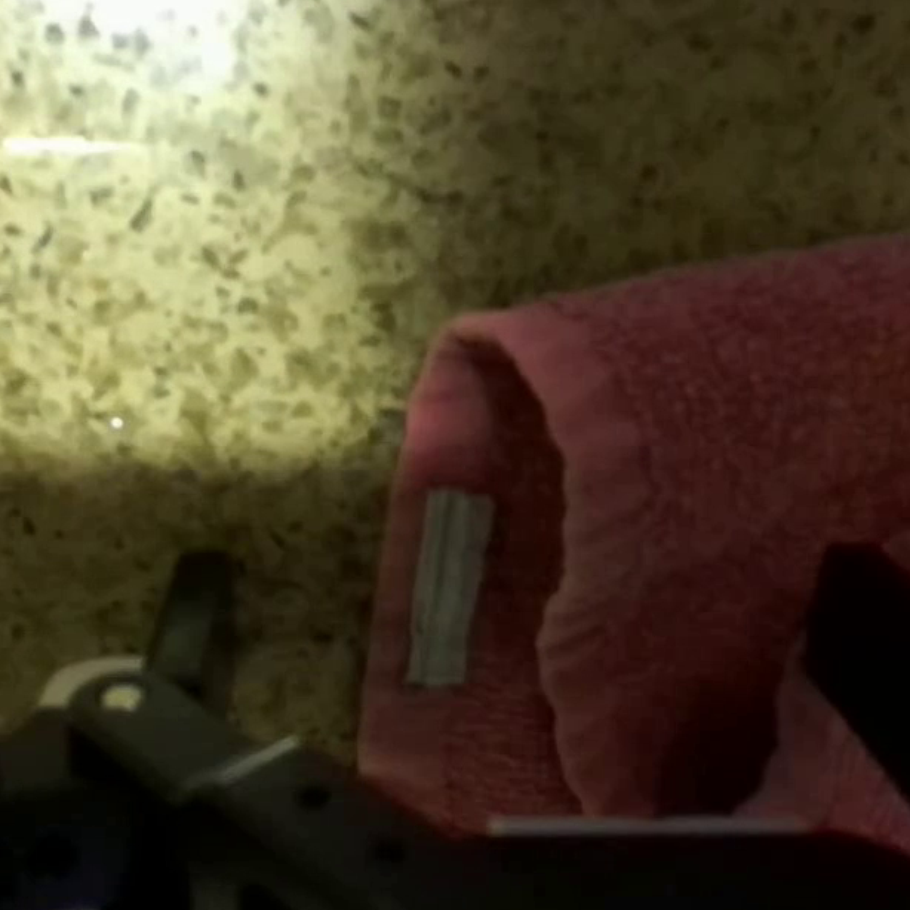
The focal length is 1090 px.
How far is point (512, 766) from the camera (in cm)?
15.6
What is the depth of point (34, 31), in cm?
13.8
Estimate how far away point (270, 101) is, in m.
0.143
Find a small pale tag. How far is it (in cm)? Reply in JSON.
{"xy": [449, 586], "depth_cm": 15.4}
